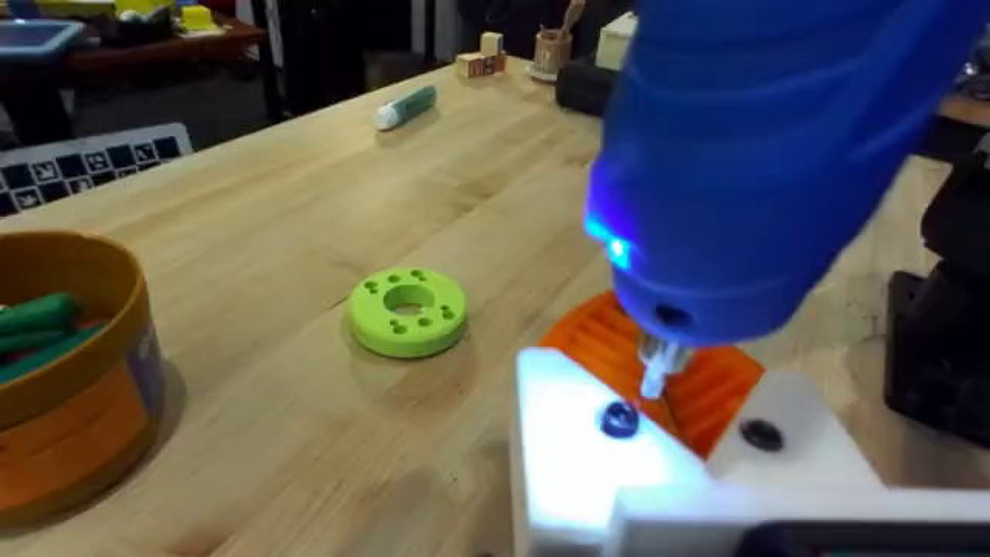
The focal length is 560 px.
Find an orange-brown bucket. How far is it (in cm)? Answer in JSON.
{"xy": [81, 407], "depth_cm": 26.2}
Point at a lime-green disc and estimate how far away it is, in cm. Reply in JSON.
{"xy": [407, 310], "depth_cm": 43.6}
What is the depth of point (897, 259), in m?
0.570
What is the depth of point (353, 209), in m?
0.561
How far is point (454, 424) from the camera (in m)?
0.357
